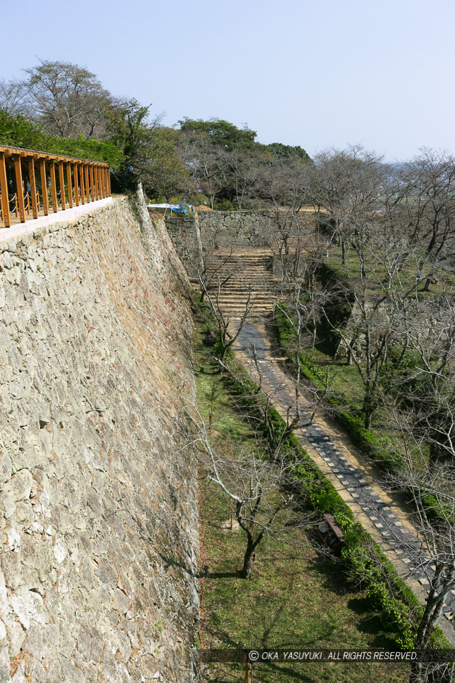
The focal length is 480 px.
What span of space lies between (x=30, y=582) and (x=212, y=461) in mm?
4563

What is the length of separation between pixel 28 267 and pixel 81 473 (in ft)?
10.8

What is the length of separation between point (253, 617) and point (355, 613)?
7.37 ft

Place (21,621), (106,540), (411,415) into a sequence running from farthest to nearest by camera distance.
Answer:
(411,415) > (106,540) > (21,621)

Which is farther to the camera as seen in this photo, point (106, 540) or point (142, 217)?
point (142, 217)

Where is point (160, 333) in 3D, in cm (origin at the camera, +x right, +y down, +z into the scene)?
(-235, -27, 1711)

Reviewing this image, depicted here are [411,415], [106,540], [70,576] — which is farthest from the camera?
[411,415]

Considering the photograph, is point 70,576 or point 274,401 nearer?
point 70,576

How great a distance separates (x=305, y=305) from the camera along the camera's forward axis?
19672mm

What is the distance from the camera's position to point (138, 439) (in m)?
9.94

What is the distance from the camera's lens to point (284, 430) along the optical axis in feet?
48.8

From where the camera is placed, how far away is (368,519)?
13.5m

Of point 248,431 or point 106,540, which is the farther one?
point 248,431

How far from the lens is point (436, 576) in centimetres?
777

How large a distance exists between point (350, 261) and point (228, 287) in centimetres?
745

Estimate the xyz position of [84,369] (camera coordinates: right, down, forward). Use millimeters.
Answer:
(-2534, 503, 8609)

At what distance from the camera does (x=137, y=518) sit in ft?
27.7

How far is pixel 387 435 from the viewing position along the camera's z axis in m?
17.2

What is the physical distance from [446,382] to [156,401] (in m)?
8.10

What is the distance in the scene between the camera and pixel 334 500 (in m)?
13.3

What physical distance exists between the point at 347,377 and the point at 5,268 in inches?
661

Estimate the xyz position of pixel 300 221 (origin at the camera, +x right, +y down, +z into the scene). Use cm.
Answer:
(466, -767, 3108)

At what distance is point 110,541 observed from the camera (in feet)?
23.4
